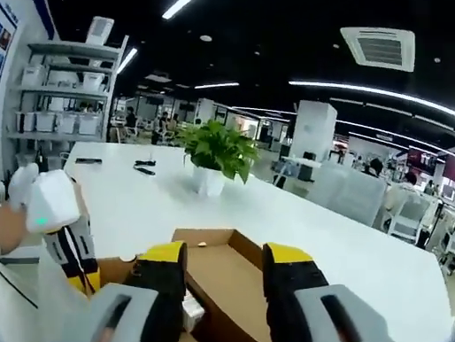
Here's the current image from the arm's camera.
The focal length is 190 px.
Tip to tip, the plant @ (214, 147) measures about 13.3 inches.
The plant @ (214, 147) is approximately 7.0 inches in width.
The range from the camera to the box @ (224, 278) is 10.1 inches.
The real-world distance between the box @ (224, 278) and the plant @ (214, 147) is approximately 21.3 inches.
